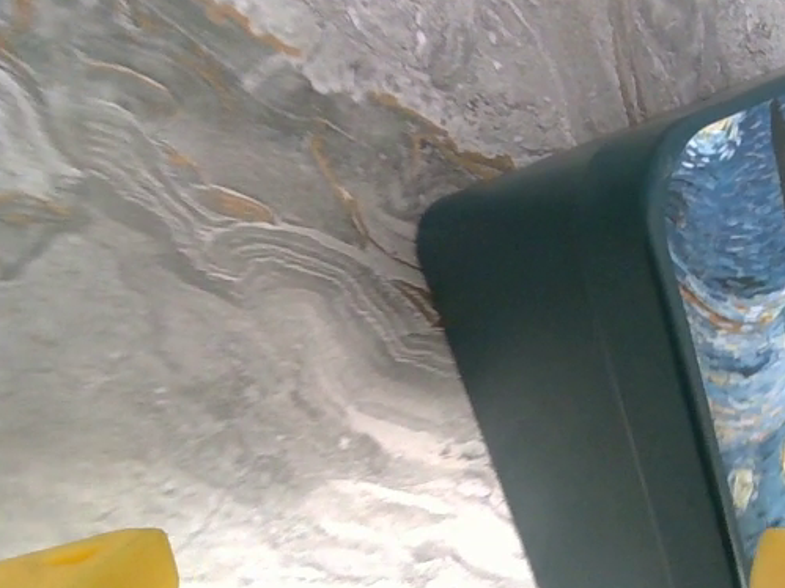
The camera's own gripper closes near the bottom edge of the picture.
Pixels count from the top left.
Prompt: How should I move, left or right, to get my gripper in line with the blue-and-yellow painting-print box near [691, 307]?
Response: Right.

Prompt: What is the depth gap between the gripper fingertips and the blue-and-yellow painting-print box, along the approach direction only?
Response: 1.2 centimetres.

